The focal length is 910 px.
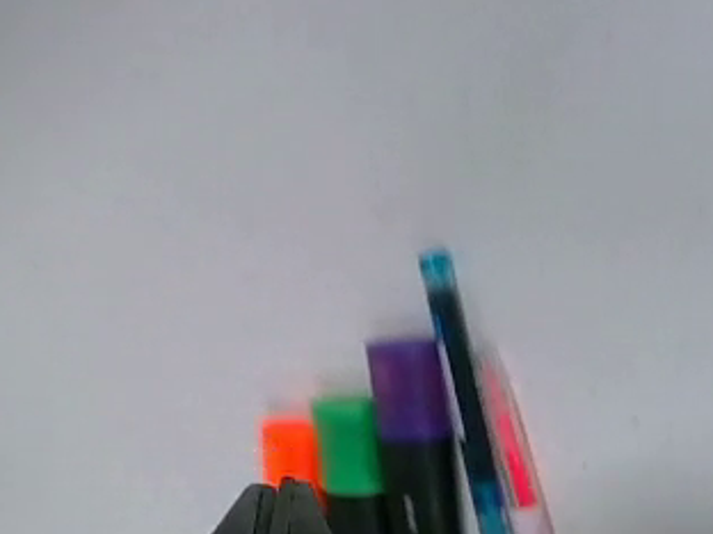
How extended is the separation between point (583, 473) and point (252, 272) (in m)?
0.147

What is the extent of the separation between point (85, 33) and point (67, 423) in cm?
18.3

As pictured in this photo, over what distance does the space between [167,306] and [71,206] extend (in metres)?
0.076

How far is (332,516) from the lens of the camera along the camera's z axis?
1.032ft

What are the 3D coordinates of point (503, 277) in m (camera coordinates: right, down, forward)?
(0.045, 0.004, 0.286)

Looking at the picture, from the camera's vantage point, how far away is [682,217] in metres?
0.252

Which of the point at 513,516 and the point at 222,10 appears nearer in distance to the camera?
the point at 513,516

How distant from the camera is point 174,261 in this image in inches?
14.81

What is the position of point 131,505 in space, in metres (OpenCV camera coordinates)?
(-0.106, 0.112, 0.410)

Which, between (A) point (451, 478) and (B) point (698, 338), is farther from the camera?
(A) point (451, 478)

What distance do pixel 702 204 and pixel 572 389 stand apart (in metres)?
0.065

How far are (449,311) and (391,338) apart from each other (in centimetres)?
2.7

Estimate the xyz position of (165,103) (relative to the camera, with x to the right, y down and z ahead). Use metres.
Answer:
(-0.077, -0.065, 0.372)

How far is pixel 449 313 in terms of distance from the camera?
0.966 ft

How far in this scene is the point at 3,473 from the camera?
1.561ft

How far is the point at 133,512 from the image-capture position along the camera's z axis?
409 millimetres

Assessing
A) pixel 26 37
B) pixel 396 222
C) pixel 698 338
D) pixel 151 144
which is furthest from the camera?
pixel 26 37

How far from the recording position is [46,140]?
1.390ft

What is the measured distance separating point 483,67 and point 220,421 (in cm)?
17.6

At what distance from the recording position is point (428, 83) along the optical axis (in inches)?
11.71

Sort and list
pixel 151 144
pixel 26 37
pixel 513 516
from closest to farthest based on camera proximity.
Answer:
pixel 513 516, pixel 151 144, pixel 26 37

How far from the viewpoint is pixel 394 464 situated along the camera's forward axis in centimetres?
29.8
